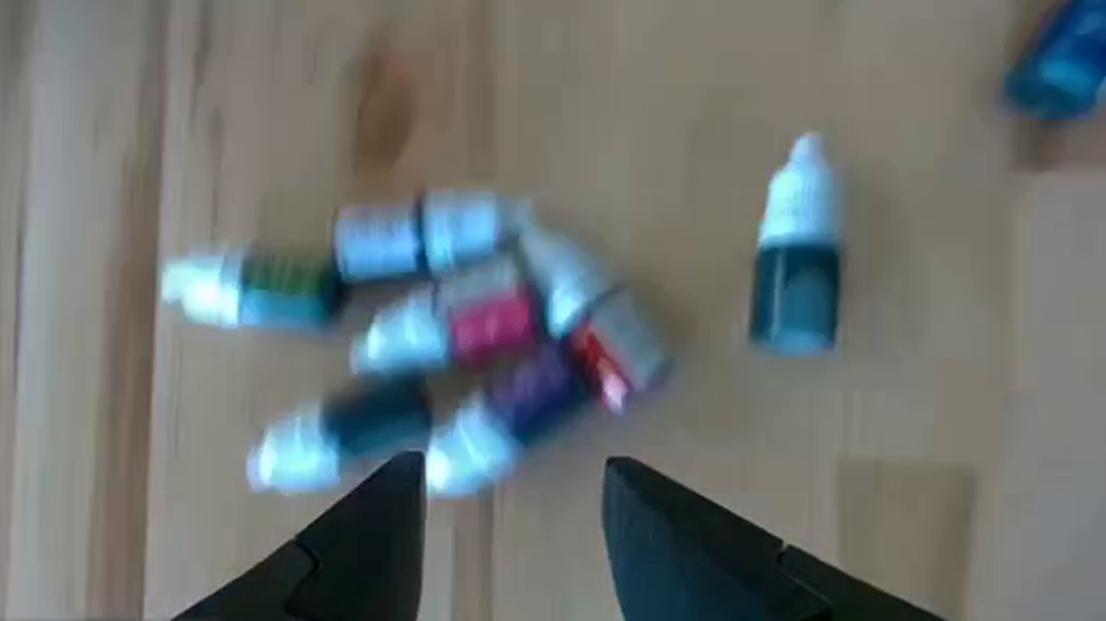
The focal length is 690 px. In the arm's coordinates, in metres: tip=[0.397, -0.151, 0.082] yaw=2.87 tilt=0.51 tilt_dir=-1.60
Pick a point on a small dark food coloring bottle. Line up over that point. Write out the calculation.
Small dark food coloring bottle: pixel (796, 271)
Spot straight below the gripper: (542, 484)
Offset right in the picture: about 0.060 m
Offset up in the picture: about 0.048 m
Picture right, in the arm's axes = (cos(yaw), sin(yaw)) = (cos(2.87), sin(2.87)) = (-0.963, 0.268)
Picture up, in the arm's axes = (-sin(yaw), cos(yaw)) = (-0.268, -0.963)
Move = offset right * picture right + offset up * picture up = 0.060 * (-0.963, 0.268) + 0.048 * (-0.268, -0.963) = (-0.071, -0.030) m
New position = tip + move = (0.397, -0.151) + (-0.071, -0.030) = (0.326, -0.181) m
Distance to move = sqrt((-0.071)^2 + (-0.030)^2) = 0.077 m
Lined up already (within 0.02 m)? 0.077 >= 0.02, so no
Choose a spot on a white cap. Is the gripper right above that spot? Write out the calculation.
White cap: pixel (802, 220)
Spot straight below the gripper: (542, 484)
Offset right in the picture: about 0.062 m
Offset up in the picture: about 0.061 m
Picture right, in the arm's axes = (cos(yaw), sin(yaw)) = (cos(2.87), sin(2.87)) = (-0.963, 0.268)
Picture up, in the arm's axes = (-sin(yaw), cos(yaw)) = (-0.268, -0.963)
Move = offset right * picture right + offset up * picture up = 0.062 * (-0.963, 0.268) + 0.061 * (-0.268, -0.963) = (-0.076, -0.042) m
New position = tip + move = (0.397, -0.151) + (-0.076, -0.042) = (0.321, -0.193) m
Distance to move = sqrt((-0.076)^2 + (-0.042)^2) = 0.087 m
Lined up (within 0.02 m)? 0.087 >= 0.02, so no
